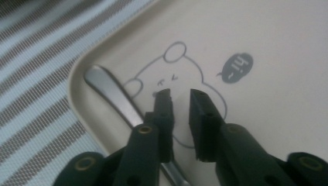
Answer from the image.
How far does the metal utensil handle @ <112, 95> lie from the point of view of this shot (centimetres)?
12.8 centimetres
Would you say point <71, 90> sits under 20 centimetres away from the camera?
Yes
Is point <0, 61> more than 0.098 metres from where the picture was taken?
Yes
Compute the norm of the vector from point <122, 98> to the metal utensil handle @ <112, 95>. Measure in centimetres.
0.9 centimetres
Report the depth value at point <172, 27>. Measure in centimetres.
14.3 centimetres
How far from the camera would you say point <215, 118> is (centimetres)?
7.2 centimetres
